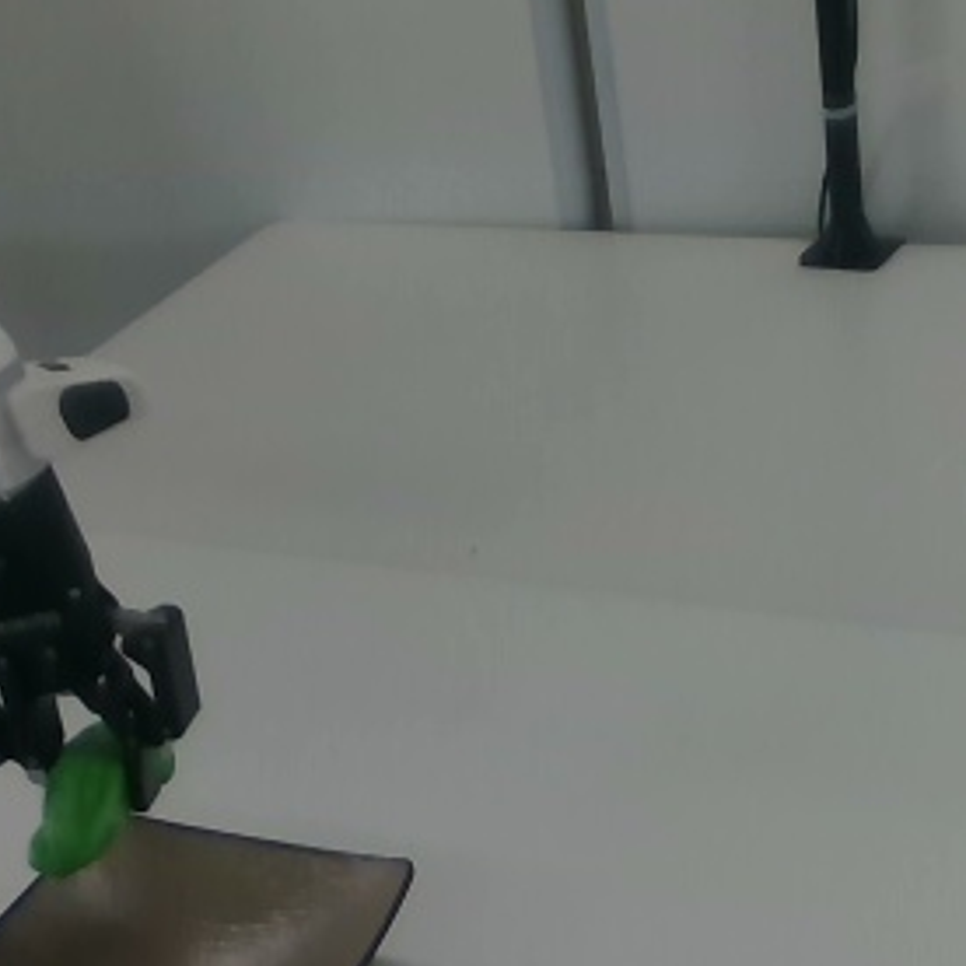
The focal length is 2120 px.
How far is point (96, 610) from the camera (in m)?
0.977
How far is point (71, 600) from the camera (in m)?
0.976
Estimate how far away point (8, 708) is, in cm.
100.3
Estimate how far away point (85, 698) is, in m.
0.992
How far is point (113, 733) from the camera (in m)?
1.006
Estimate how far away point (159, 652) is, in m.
0.978
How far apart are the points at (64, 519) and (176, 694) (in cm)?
10.1
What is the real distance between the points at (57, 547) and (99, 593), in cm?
3.6
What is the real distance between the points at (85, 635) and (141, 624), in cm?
2.7
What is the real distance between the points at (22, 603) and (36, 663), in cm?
4.8
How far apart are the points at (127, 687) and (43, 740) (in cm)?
5.3
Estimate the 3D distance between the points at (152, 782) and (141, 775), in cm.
0.7
